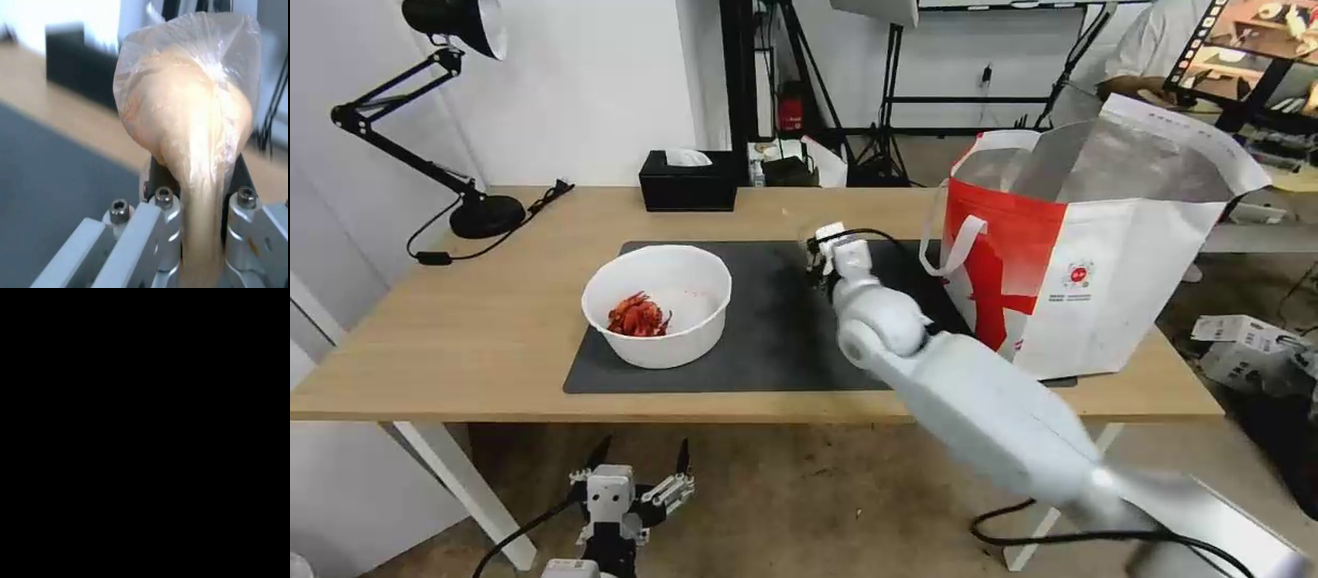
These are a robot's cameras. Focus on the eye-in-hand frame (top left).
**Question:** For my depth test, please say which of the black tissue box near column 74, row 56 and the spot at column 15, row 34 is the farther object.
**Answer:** The spot at column 15, row 34.

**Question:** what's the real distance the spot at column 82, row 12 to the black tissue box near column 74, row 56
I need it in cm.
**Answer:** My estimate is 16.7 cm.

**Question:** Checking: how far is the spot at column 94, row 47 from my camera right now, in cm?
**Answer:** Its depth is about 50.4 cm.

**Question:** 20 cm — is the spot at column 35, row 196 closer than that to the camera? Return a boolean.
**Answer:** False

